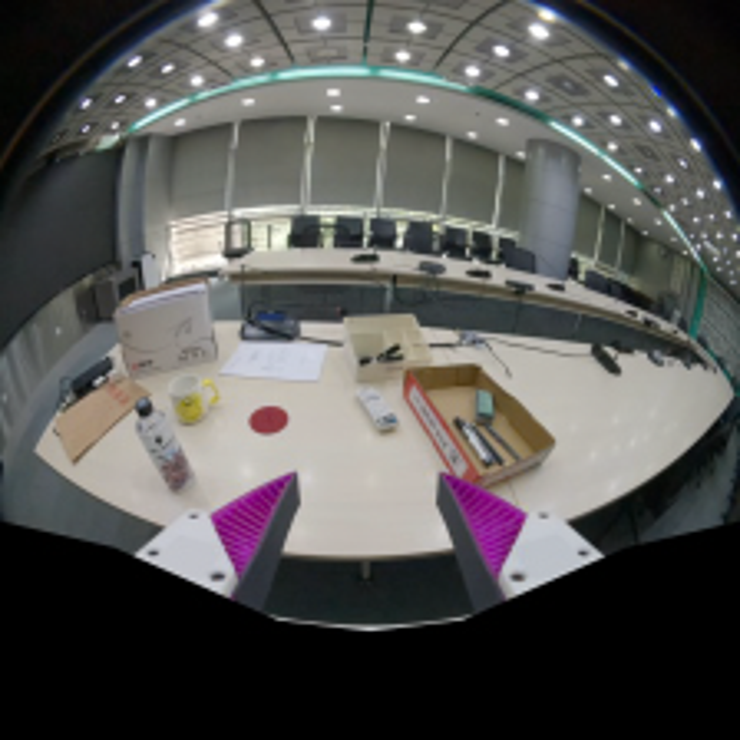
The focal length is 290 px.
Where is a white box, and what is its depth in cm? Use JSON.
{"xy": [365, 335], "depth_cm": 81.3}
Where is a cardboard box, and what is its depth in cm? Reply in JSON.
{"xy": [434, 417], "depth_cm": 58.5}
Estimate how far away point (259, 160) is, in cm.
378.2
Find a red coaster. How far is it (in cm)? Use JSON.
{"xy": [269, 421], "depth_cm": 60.7}
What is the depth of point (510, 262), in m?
3.176
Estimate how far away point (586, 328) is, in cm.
343.0
